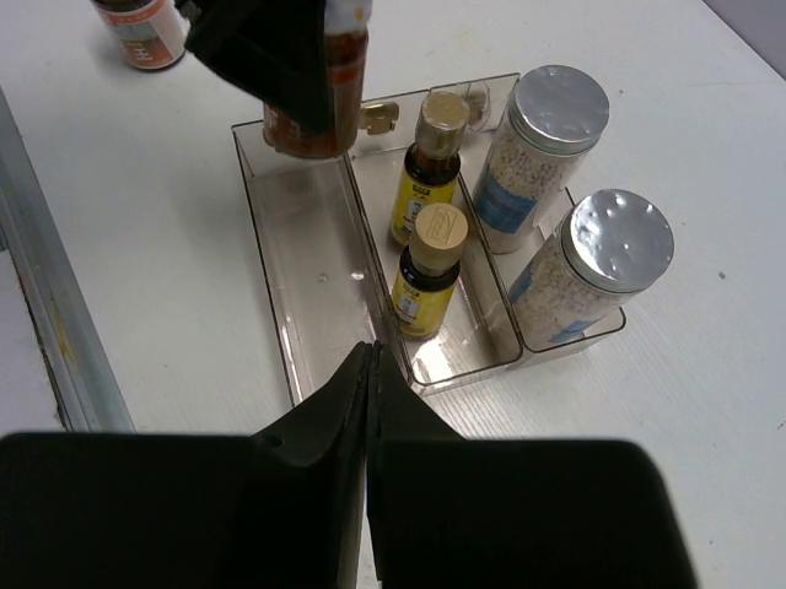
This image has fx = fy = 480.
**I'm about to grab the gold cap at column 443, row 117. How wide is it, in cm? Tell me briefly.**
2.6 centimeters, roughly.

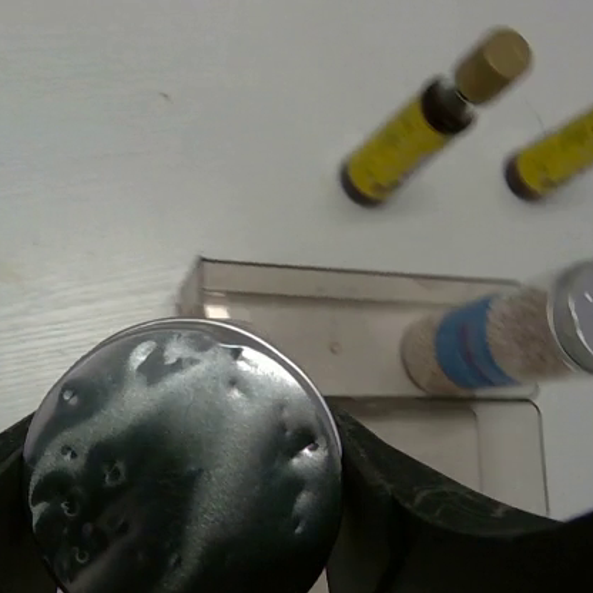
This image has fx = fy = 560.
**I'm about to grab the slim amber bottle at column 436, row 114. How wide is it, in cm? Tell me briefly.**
3.2 centimeters, roughly.

